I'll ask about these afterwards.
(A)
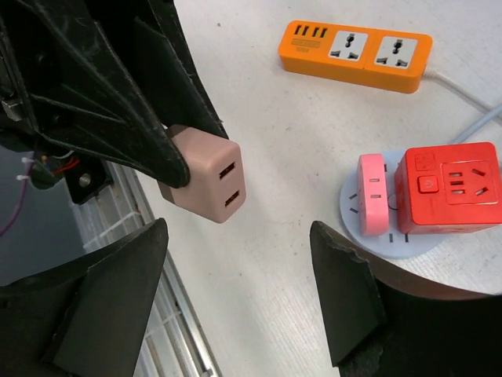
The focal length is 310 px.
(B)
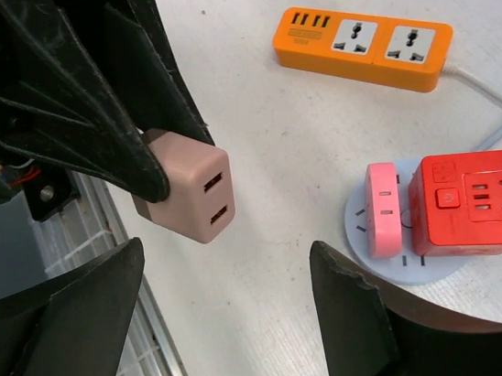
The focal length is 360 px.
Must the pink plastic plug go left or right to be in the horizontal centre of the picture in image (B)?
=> left
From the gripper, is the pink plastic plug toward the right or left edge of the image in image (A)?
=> right
